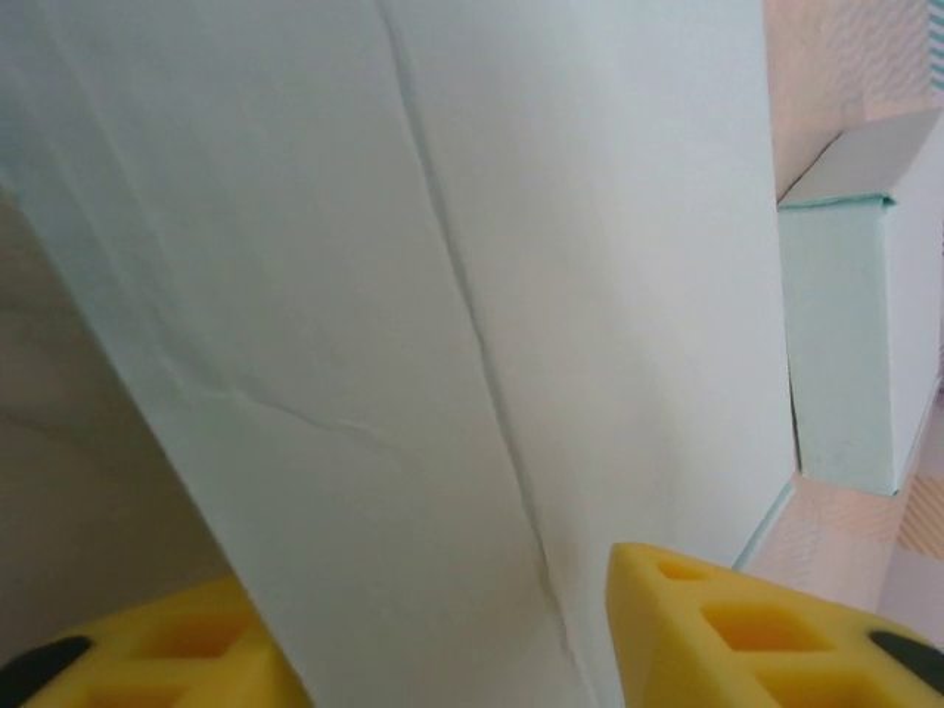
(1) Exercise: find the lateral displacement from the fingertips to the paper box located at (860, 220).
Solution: Right 14.9 cm
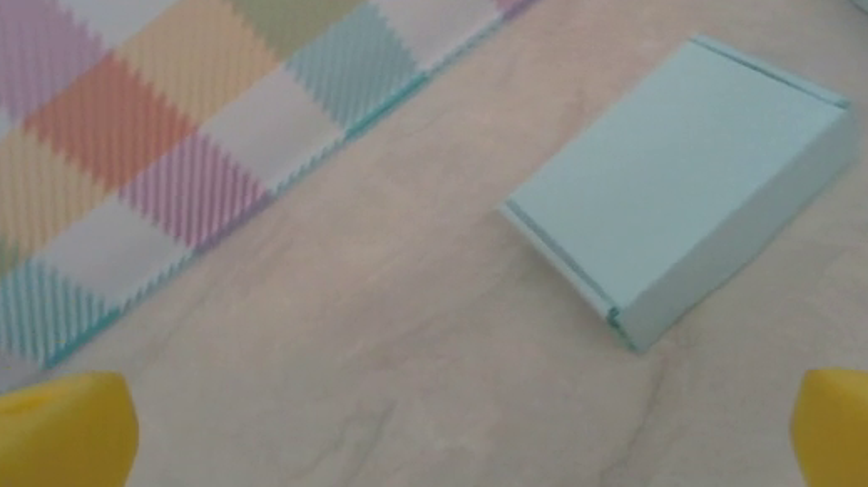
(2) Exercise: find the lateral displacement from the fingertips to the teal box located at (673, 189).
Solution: Right 10.6 cm
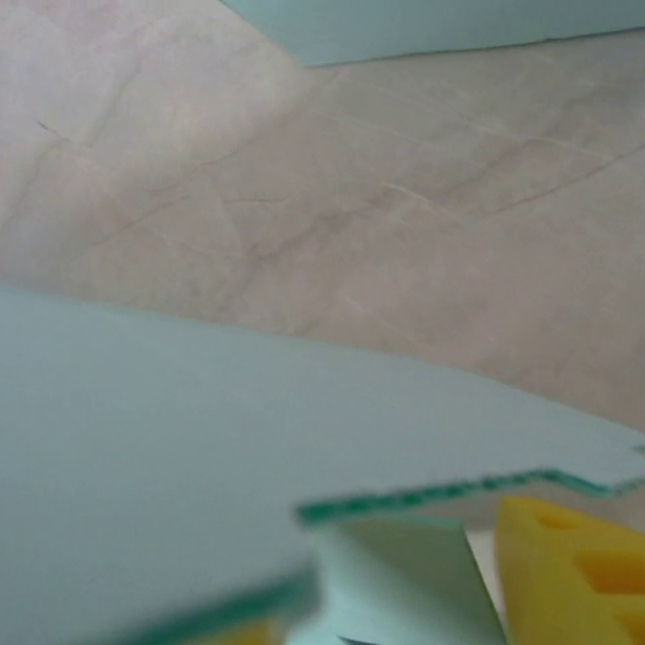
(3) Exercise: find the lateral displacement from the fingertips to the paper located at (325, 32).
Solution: Left 1.8 cm
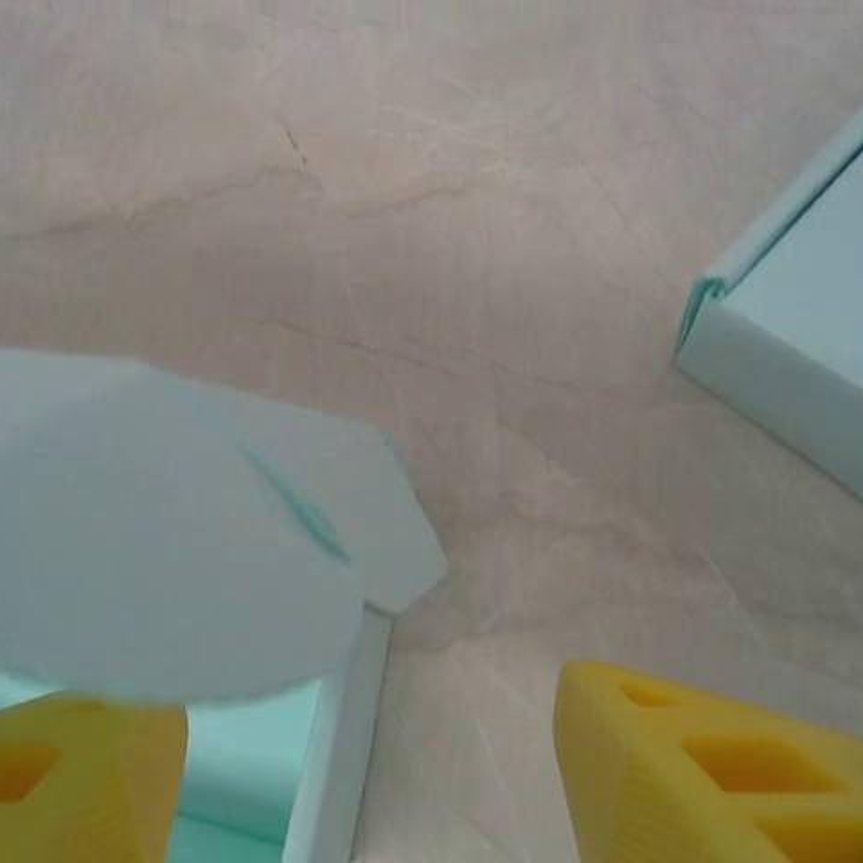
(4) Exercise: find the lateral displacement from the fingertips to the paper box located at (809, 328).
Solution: Right 9.8 cm
